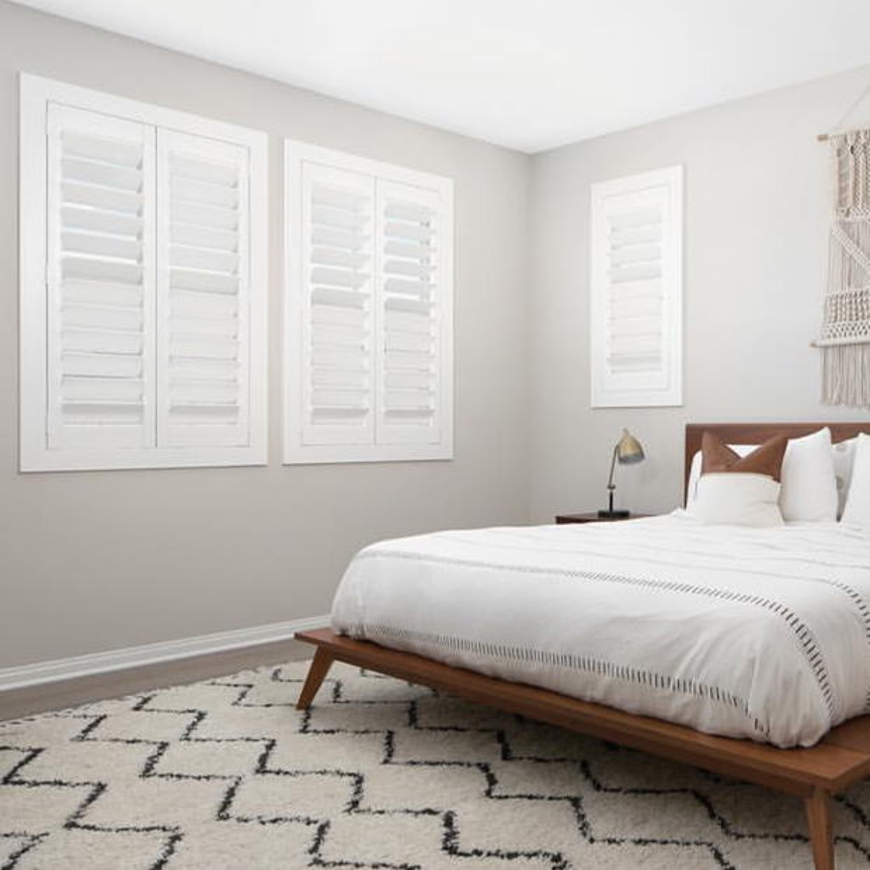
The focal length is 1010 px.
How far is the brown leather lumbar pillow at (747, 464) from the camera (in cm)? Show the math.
Edges: (701, 453), (784, 458)
Real span ≈ 32.0 cm
Span in pixels = sqrt((784 - 701)^2 + (458 - 453)^2) = 83 px
Depth = focal length * real span / span in pixels = 1010 * 32.0 / 83 = 389.4 cm
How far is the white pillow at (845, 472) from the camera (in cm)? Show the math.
Edges: (851, 438), (837, 520)
Real span ≈ 32.0 cm
Span in pixels = sqrt((851 - 837)^2 + (520 - 438)^2) = 83 px
Depth = focal length * real span / span in pixels = 1010 * 32.0 / 83 = 389.4 cm
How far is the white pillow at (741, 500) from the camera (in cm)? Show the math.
Edges: (688, 507), (779, 506)
Real span ≈ 34.2 cm
Span in pixels = sqrt((779 - 688)^2 + (507 - 506)^2) = 91 px
Depth = focal length * real span / span in pixels = 1010 * 34.2 / 91 = 379.6 cm
